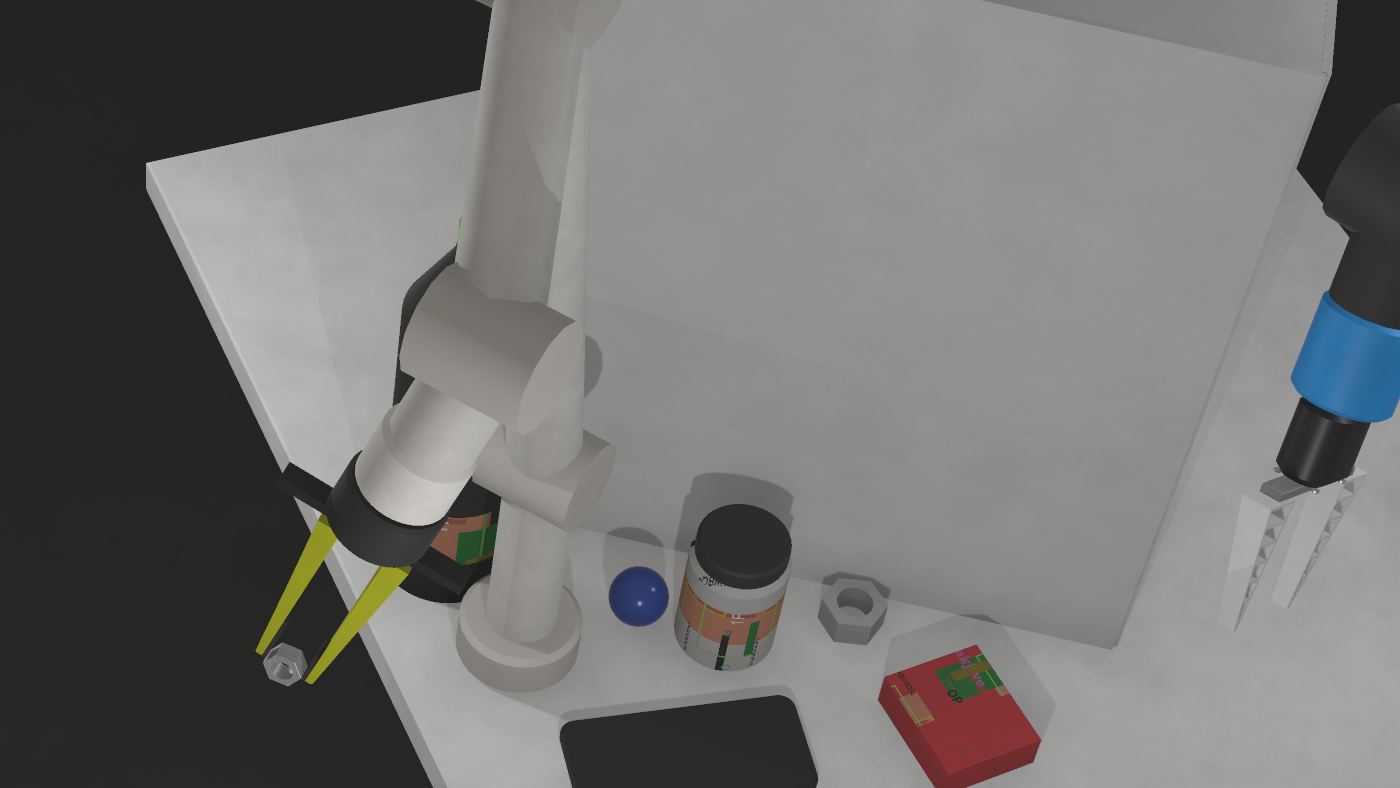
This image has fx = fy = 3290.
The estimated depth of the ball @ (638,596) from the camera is 7.0 ft.
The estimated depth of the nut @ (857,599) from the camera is 7.2 ft.
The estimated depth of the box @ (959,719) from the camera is 6.9 ft.
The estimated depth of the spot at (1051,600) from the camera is 7.2 ft.
